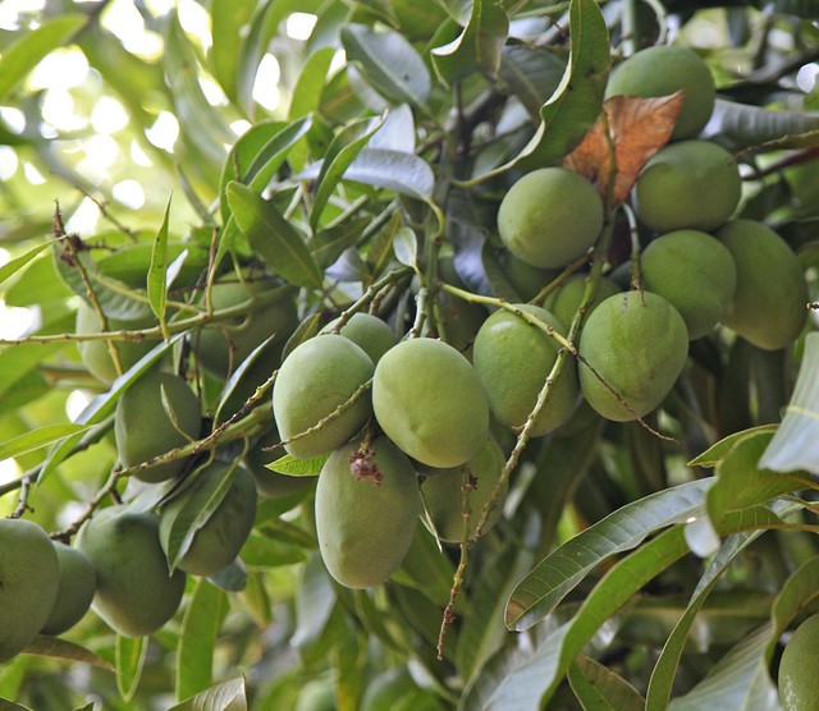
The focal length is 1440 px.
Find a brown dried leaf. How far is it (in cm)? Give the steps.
Location: (625, 141)
Endpoints: (589, 179), (678, 91)
Apparent size = √((678 − 589)² + (179 − 91)²) = 125 px
True size ≈ 8.4 cm
Distance from the camera = focal length × true size / apparent size = 1440 × 8.4 / 125 = 96.8 cm
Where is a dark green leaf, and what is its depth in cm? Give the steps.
Location: (273, 237)
Endpoints: (228, 184), (318, 288)
Apparent size = √((318 − 228)² + (288 − 184)²) = 138 px
True size ≈ 9.0 cm
Distance from the camera = focal length × true size / apparent size = 1440 × 9.0 / 138 = 93.9 cm
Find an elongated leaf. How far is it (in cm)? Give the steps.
Location: (600, 549)
Endpoints: (506, 615), (710, 480)
Apparent size = √((710 − 506)² + (615 − 480)²) = 245 px
True size ≈ 14.4 cm
Distance from the camera = focal length × true size / apparent size = 1440 × 14.4 / 245 = 84.6 cm
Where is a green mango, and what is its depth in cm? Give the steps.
Location: (366, 512)
Endpoints: (357, 587), (376, 437)
Apparent size = √((376 − 357)² + (587 − 437)²) = 151 px
True size ≈ 8.6 cm
Distance from the camera = focal length × true size / apparent size = 1440 × 8.6 / 151 = 82.0 cm
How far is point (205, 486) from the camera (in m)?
0.926
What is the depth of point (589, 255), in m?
0.952
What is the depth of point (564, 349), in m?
0.844
